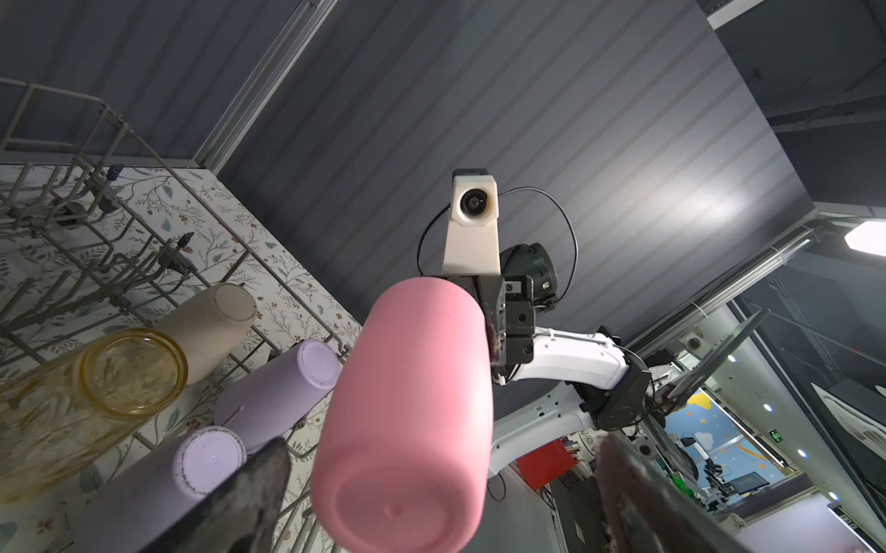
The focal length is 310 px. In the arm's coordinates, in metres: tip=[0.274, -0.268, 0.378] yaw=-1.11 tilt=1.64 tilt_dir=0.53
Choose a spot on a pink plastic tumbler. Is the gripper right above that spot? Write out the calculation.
Pink plastic tumbler: pixel (401, 465)
Going straight down, the gripper lands at: (422, 471)
Offset right in the image ≈ -0.006 m
Offset up in the image ≈ 0.001 m
Image right, in the arm's axes = (cos(yaw), sin(yaw)) = (cos(-1.11), sin(-1.11)) = (0.445, -0.896)
Image up, in the arm's axes = (-sin(yaw), cos(yaw)) = (0.896, 0.445)
Move = offset right * image right + offset up * image up = -0.006 * (0.445, -0.896) + 0.001 * (0.896, 0.445) = (-0.002, 0.006) m
Target = tip + move = (0.274, -0.268) + (-0.002, 0.006) = (0.272, -0.262) m
Length of the move = sqrt((-0.002)^2 + 0.006^2) = 0.006 m
Lined up (within 0.02 m)? 0.006 < 0.02, so yes
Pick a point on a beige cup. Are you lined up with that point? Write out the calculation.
Beige cup: pixel (207, 325)
Going straight down, the gripper lands at: (422, 471)
Offset right in the image ≈ -0.121 m
Offset up in the image ≈ 0.220 m
Image right, in the arm's axes = (cos(yaw), sin(yaw)) = (cos(-1.11), sin(-1.11)) = (0.445, -0.896)
Image up, in the arm's axes = (-sin(yaw), cos(yaw)) = (0.896, 0.445)
Move = offset right * image right + offset up * image up = -0.121 * (0.445, -0.896) + 0.220 * (0.896, 0.445) = (0.143, 0.206) m
Target = tip + move = (0.274, -0.268) + (0.143, 0.206) = (0.417, -0.062) m
Length of the move = sqrt(0.143^2 + 0.206^2) = 0.251 m
Lined up (within 0.02 m)? 0.251 >= 0.02, so no
